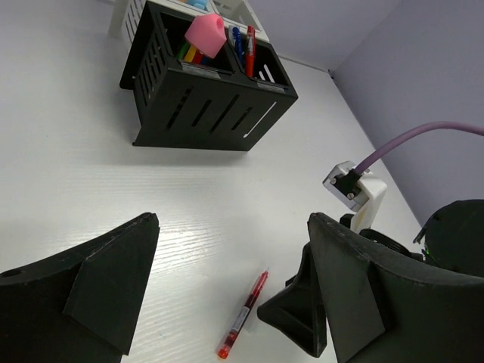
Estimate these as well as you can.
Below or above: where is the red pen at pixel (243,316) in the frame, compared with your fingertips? below
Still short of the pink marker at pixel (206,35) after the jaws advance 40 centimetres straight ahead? nope
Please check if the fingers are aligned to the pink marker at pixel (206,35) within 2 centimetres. nope
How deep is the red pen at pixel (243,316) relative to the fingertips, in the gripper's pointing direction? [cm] 1.2
